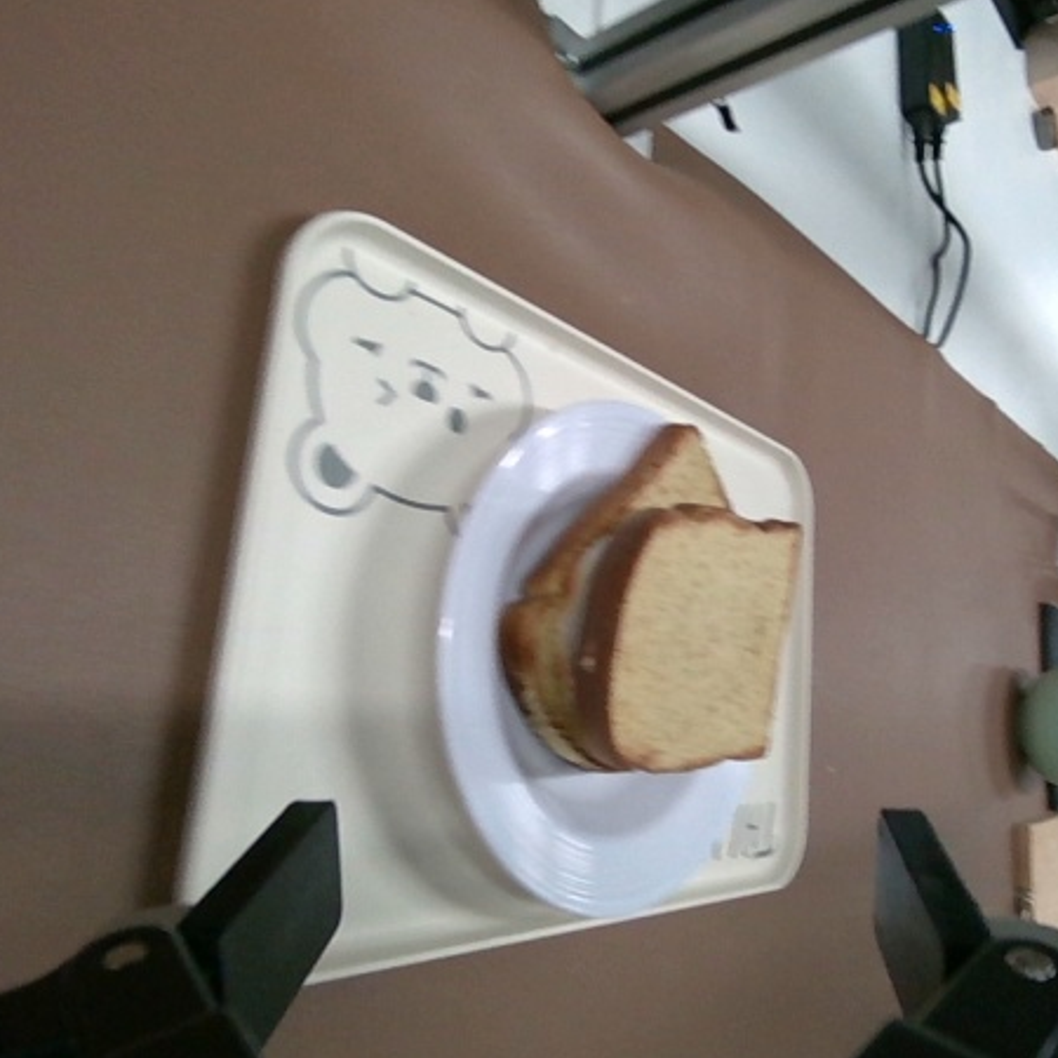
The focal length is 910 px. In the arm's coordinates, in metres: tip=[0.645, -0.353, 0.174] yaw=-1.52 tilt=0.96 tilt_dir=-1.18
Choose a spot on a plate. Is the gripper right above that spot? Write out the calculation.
Plate: pixel (600, 845)
Going straight down, the gripper lands at: (150, 798)
Error right in the picture: about 0.185 m
Error up in the picture: about -0.036 m
Picture right, in the arm's axes = (cos(yaw), sin(yaw)) = (cos(-1.52), sin(-1.52)) = (0.051, -0.999)
Picture up, in the arm's axes = (-sin(yaw), cos(yaw)) = (0.999, 0.051)
Move = error right * picture right + error up * picture up = 0.185 * (0.051, -0.999) + (-0.036) * (0.999, 0.051) = (-0.027, -0.187) m
New position = tip + move = (0.645, -0.353) + (-0.027, -0.187) = (0.618, -0.540) m
Length of the move = sqrt((-0.027)^2 + (-0.187)^2) = 0.189 m
Lined up (within 0.02 m)? 0.189 >= 0.02, so no
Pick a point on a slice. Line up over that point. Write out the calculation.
Slice: pixel (690, 598)
Going straight down, the gripper lands at: (150, 798)
Error right in the picture: about 0.167 m
Error up in the picture: about 0.067 m
Picture right, in the arm's axes = (cos(yaw), sin(yaw)) = (cos(-1.52), sin(-1.52)) = (0.051, -0.999)
Picture up, in the arm's axes = (-sin(yaw), cos(yaw)) = (0.999, 0.051)
Move = error right * picture right + error up * picture up = 0.167 * (0.051, -0.999) + 0.067 * (0.999, 0.051) = (0.075, -0.163) m
New position = tip + move = (0.645, -0.353) + (0.075, -0.163) = (0.720, -0.516) m
Length of the move = sqrt(0.075^2 + (-0.163)^2) = 0.179 m
Lined up before moving (within 0.02 m)? 0.179 >= 0.02, so no
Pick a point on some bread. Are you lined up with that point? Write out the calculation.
Bread: pixel (673, 473)
Going straight down, the gripper lands at: (150, 798)
Error right in the picture: about 0.198 m
Error up in the picture: about 0.128 m
Picture right, in the arm's axes = (cos(yaw), sin(yaw)) = (cos(-1.52), sin(-1.52)) = (0.051, -0.999)
Picture up, in the arm's axes = (-sin(yaw), cos(yaw)) = (0.999, 0.051)
Move = error right * picture right + error up * picture up = 0.198 * (0.051, -0.999) + 0.128 * (0.999, 0.051) = (0.138, -0.191) m
New position = tip + move = (0.645, -0.353) + (0.138, -0.191) = (0.783, -0.544) m
Length of the move = sqrt(0.138^2 + (-0.191)^2) = 0.236 m
Lined up (within 0.02 m)? 0.236 >= 0.02, so no
